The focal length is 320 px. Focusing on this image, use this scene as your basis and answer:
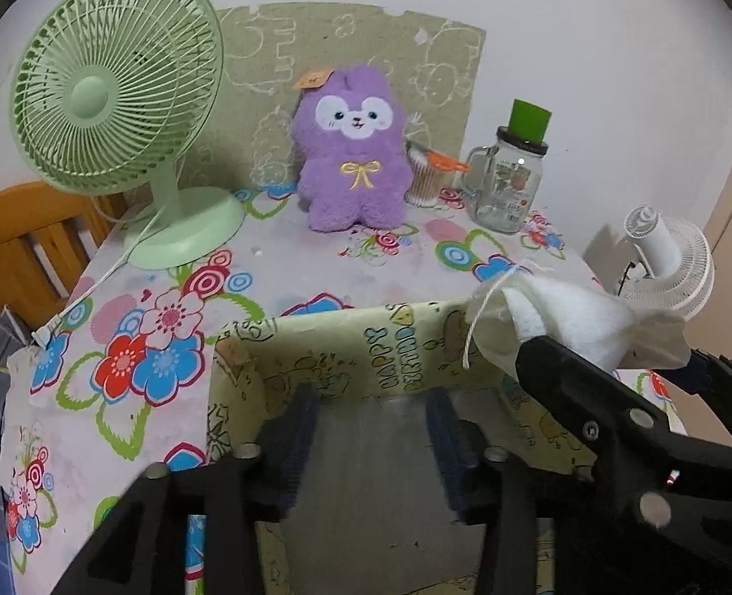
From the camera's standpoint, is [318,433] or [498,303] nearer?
[498,303]

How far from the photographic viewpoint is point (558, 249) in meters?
0.408

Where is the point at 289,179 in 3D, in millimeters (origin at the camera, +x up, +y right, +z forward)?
(182, -117, 453)

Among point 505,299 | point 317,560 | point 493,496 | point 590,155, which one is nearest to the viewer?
point 493,496

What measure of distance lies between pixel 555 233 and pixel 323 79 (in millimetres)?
416

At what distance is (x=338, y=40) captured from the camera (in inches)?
12.38

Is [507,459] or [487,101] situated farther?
[487,101]

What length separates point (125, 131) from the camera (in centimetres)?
16.8

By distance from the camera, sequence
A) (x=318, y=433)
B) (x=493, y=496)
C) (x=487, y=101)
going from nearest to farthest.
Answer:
(x=493, y=496) → (x=318, y=433) → (x=487, y=101)

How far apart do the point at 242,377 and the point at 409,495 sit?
0.126 metres

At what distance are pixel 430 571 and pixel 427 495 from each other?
0.052 metres

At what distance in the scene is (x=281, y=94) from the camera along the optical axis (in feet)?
1.175

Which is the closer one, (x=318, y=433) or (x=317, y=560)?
(x=317, y=560)

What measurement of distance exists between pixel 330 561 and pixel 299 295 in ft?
0.742

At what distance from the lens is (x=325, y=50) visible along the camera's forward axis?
32.3cm

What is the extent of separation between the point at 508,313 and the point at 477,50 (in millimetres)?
457

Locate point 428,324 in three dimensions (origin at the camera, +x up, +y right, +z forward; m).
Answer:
(-0.014, 0.033, 0.162)

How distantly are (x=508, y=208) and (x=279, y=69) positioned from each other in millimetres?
363

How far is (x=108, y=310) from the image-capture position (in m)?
0.253

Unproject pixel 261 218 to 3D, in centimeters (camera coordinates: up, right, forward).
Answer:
(10.3, -13.6, 38.4)

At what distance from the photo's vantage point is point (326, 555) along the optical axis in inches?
5.34

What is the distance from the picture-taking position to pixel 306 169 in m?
0.343

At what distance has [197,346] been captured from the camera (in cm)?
24.0
